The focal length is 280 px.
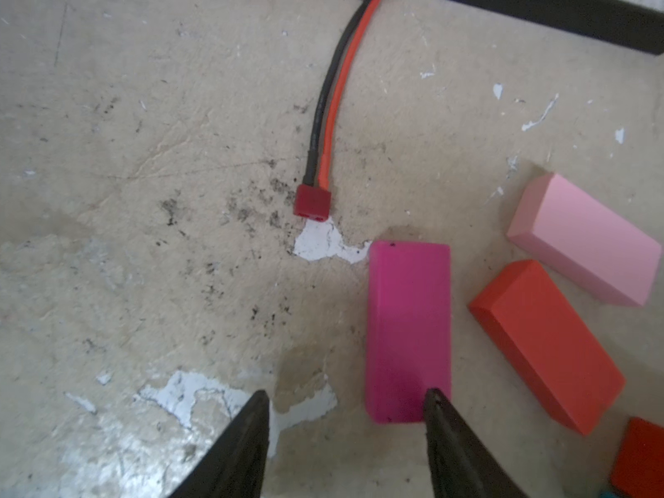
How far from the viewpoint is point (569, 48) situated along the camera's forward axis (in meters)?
0.143

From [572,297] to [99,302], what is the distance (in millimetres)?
196

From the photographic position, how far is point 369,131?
124 mm

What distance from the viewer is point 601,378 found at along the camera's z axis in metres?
0.105

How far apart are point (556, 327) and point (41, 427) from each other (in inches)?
7.36

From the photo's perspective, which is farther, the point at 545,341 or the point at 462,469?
the point at 545,341

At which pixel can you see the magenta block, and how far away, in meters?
(408, 332), 0.100 meters

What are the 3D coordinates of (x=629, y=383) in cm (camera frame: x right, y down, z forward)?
(13.9, 5.9, 12.3)

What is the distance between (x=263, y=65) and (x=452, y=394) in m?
0.153

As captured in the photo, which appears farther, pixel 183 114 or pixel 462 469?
pixel 183 114

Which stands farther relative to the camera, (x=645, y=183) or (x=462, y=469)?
(x=645, y=183)

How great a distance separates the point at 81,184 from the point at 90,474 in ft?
0.311

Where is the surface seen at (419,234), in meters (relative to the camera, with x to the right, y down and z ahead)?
(0.038, -0.006, 0.120)

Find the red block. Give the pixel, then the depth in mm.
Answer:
(547, 344), 105 mm

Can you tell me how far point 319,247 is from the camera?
115 millimetres

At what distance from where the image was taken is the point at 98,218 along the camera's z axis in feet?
0.353

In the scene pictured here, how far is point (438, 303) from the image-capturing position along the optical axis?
0.102 m

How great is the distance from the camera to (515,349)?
10.6cm

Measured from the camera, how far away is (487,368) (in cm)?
11.6
